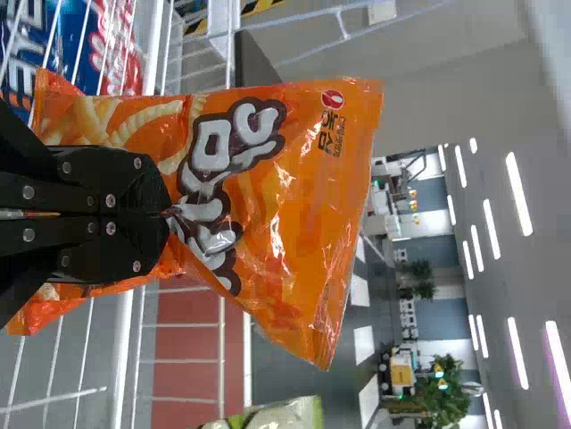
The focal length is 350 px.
depth from camera for the surface at (x=517, y=39)
4.4 feet

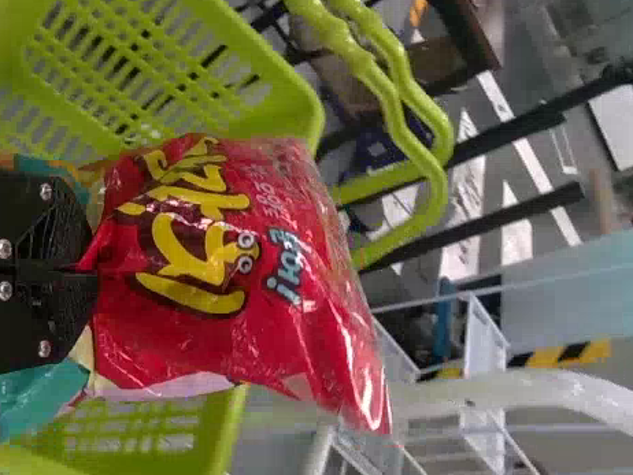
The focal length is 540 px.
depth from camera for the surface at (x=395, y=206)
9.1 feet

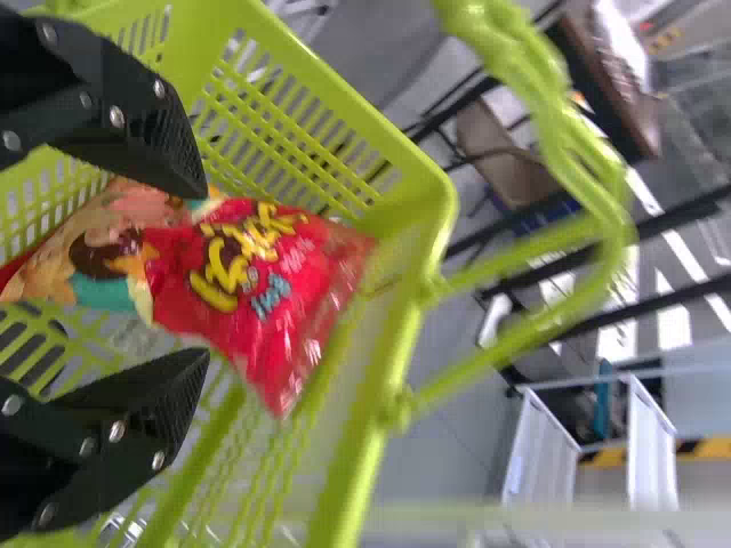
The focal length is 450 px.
depth from camera for the surface at (x=59, y=489)
0.3 feet

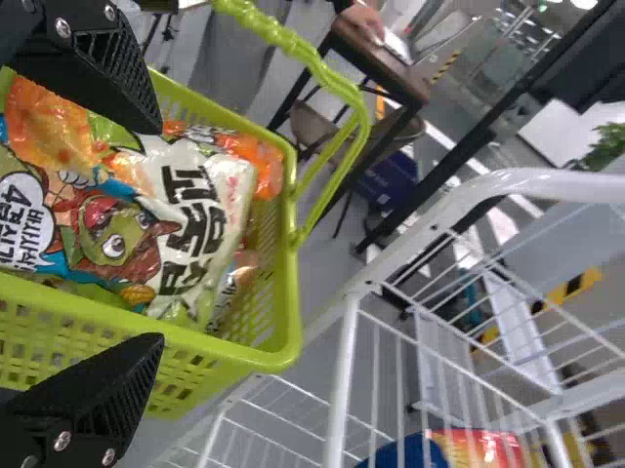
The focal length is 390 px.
depth from camera for the surface at (x=85, y=399)
0.4 feet

